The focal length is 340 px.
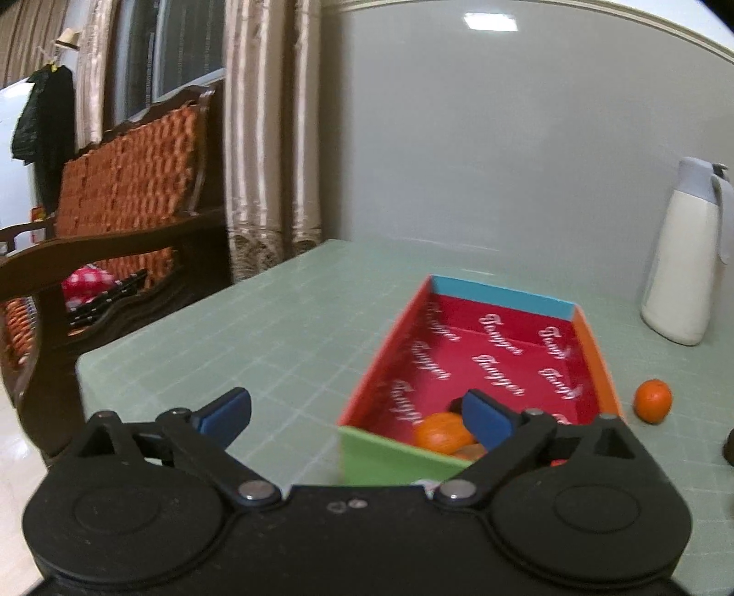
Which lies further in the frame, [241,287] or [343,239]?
[343,239]

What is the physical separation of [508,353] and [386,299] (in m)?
0.174

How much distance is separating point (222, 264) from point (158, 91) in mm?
961

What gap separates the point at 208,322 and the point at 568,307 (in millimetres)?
395

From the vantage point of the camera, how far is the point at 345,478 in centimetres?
17.8

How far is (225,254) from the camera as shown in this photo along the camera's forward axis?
0.759 meters

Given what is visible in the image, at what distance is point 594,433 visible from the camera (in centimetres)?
7.6

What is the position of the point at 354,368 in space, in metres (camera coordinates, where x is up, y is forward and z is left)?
(-0.053, 0.302, 0.005)

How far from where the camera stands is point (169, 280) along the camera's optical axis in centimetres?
69.4

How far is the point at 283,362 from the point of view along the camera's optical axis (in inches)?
12.09

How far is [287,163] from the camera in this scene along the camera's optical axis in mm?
624

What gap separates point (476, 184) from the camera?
56.0 centimetres

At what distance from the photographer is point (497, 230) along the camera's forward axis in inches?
22.49

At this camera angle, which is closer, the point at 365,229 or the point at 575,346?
the point at 575,346

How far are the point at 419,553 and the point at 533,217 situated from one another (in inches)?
23.67

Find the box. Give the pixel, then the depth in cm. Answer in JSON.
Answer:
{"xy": [390, 454], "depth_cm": 15.2}

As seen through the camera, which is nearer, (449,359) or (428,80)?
(449,359)

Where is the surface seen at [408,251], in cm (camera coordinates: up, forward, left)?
(11.2, 65.1, -9.3)
